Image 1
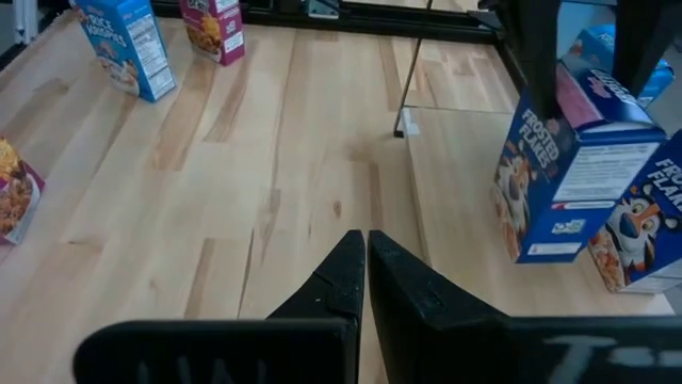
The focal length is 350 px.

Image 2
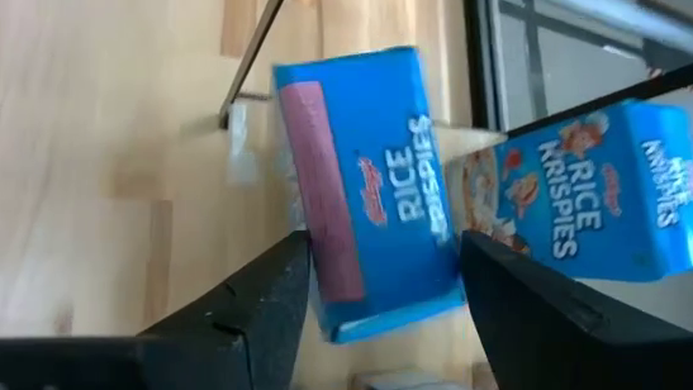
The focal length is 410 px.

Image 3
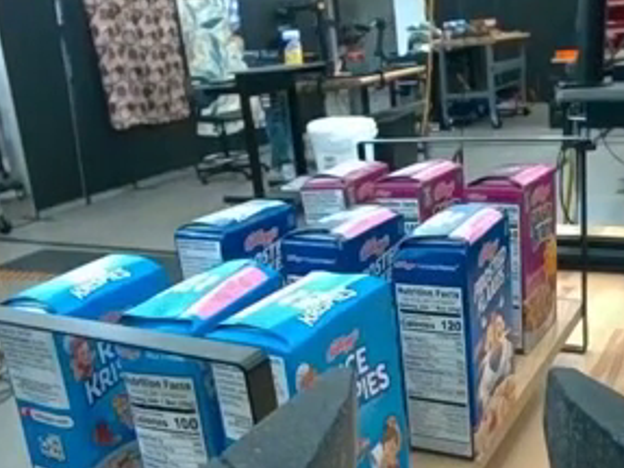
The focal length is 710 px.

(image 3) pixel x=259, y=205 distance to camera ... 0.468 m
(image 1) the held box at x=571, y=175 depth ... 0.186 m
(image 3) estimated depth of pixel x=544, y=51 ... 5.263 m
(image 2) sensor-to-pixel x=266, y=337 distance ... 0.069 m
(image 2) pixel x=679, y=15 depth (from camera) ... 2.207 m
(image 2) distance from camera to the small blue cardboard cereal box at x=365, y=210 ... 0.103 m
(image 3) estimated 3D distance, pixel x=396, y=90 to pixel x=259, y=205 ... 5.089 m
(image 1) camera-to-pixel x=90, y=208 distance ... 0.339 m
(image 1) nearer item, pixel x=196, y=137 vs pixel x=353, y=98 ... pixel x=196, y=137
